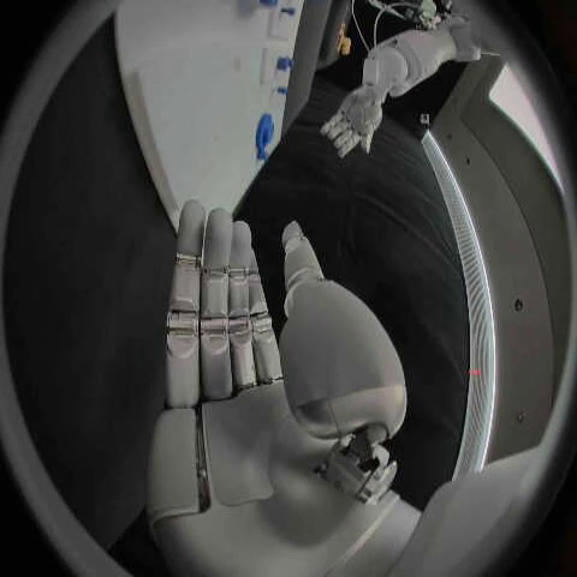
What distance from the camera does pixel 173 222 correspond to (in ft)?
0.490

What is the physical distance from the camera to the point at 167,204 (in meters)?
0.129

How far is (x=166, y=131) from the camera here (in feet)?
0.285

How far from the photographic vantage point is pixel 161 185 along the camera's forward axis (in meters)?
0.111
